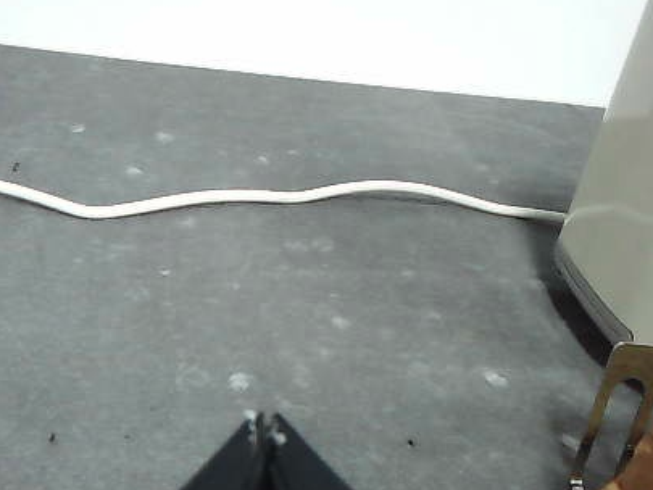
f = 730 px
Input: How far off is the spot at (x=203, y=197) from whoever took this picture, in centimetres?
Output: The depth is 47.0 cm.
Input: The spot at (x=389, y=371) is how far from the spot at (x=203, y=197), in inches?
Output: My estimate is 7.4 in.
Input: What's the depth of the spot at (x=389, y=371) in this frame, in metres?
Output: About 0.345 m.
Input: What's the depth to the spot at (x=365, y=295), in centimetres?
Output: Approximately 40.2 cm.
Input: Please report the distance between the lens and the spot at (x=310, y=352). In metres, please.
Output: About 0.349 m from the camera.
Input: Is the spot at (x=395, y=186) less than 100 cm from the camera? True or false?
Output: True
